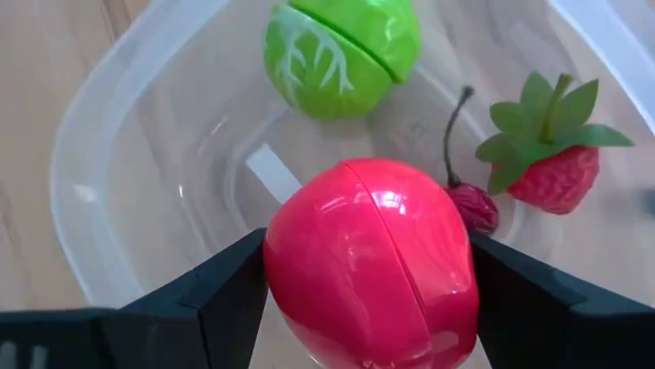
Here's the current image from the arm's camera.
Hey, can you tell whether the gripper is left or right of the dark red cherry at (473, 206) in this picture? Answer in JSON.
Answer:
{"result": "left"}
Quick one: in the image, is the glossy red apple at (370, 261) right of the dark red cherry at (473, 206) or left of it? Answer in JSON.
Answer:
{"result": "left"}
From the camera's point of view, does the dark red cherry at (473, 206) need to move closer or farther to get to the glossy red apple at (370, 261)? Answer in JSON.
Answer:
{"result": "closer"}
